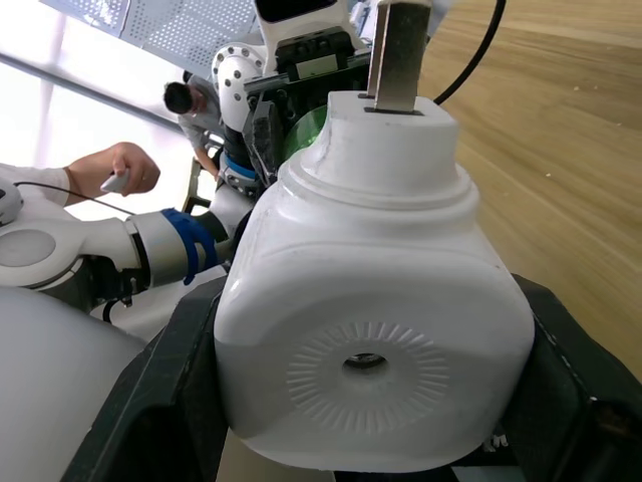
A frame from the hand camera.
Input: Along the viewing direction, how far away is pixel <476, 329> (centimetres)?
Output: 6.5 centimetres
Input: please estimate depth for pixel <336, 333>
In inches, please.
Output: 2.6 inches
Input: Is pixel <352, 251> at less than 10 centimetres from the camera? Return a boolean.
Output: True
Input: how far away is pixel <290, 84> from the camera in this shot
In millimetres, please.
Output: 188 millimetres
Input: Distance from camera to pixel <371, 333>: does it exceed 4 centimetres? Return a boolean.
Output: True
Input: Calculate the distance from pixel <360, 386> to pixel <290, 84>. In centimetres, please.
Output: 15.5 centimetres
